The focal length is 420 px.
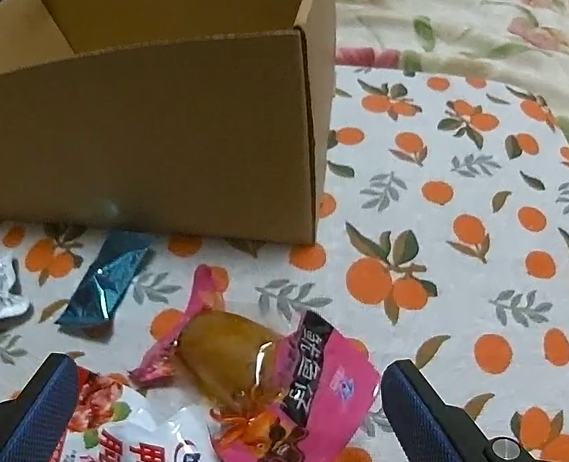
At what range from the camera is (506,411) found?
6.33 inches

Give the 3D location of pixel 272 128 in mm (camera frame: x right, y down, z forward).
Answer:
(-4, -42, 166)

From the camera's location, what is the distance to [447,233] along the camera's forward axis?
0.754 feet

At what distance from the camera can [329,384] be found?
16.7 centimetres

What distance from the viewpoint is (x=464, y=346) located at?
185mm

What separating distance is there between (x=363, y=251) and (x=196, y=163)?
0.332ft

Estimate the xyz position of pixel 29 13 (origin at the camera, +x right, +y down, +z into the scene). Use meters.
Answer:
(-0.252, -0.229, 0.323)

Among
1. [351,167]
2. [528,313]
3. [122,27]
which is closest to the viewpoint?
[528,313]

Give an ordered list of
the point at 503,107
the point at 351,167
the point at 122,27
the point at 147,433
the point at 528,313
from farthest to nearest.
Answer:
1. the point at 122,27
2. the point at 503,107
3. the point at 351,167
4. the point at 528,313
5. the point at 147,433

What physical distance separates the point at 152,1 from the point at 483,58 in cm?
36.6

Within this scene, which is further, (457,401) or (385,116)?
(385,116)

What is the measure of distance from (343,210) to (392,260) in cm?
4.4

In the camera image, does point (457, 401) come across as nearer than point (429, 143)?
Yes

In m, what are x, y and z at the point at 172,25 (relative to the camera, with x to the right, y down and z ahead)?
(-0.104, -0.205, 0.362)

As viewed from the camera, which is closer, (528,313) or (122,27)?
(528,313)

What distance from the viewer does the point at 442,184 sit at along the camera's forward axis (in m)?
0.254

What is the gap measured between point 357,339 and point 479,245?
0.095 meters

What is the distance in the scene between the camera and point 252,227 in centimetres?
22.2

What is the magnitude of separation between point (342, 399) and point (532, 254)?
0.143m

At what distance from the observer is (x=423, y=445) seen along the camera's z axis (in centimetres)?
8.8

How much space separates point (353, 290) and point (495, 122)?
195 millimetres

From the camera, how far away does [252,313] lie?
0.672ft

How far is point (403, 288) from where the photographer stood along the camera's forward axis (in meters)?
0.209
